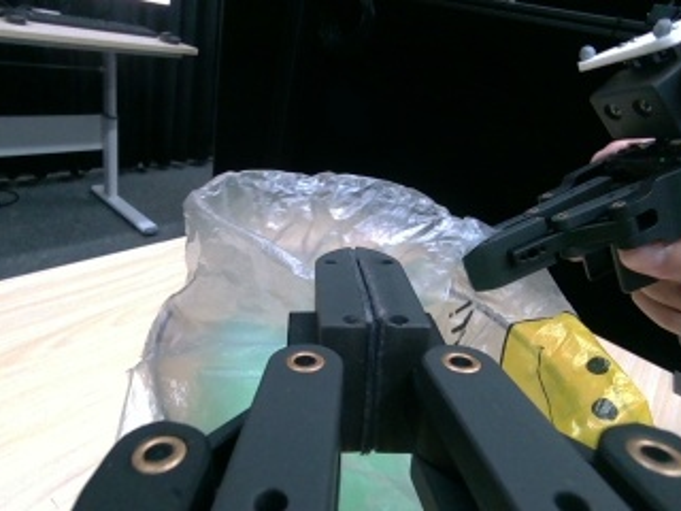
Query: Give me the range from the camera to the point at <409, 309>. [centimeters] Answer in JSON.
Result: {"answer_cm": 8.9}
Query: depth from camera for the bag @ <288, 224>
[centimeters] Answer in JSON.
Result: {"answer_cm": 20.0}
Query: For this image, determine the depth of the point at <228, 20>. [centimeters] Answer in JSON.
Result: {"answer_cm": 144.7}
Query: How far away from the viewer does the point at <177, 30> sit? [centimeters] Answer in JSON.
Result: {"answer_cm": 234.1}
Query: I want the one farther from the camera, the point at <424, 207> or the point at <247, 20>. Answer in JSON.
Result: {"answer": "point at <247, 20>"}
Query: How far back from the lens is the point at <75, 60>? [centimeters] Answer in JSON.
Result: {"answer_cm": 196.9}
